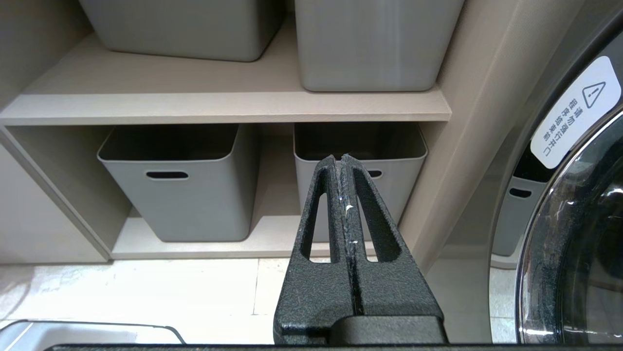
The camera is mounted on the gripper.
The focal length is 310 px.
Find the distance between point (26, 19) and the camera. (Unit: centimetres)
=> From the lens, point (26, 19) is about 55 cm away.
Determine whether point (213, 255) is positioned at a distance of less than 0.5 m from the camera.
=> no
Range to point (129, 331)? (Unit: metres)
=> From the lens, point (129, 331) is about 0.47 m away.
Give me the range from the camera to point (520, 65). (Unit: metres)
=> Measured from the camera, point (520, 65) is 0.39 m away.
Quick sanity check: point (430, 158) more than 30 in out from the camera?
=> no
